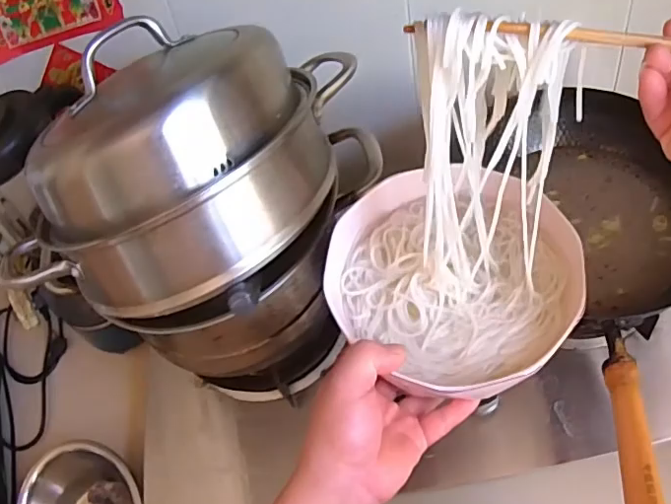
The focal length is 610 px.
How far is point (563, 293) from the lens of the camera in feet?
1.470

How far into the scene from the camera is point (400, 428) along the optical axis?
0.438 metres

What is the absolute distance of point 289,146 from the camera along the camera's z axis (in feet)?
1.594

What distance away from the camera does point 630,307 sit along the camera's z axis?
0.581m

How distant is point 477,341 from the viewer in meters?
0.439

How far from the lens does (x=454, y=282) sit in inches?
17.86

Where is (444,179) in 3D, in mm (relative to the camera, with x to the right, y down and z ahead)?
(74, -49, 407)

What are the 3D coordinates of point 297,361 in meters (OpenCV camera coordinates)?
(-0.046, 0.125, 0.695)

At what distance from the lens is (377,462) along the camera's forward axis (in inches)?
15.50

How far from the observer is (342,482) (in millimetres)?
375

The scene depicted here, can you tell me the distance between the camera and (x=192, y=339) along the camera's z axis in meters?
0.600
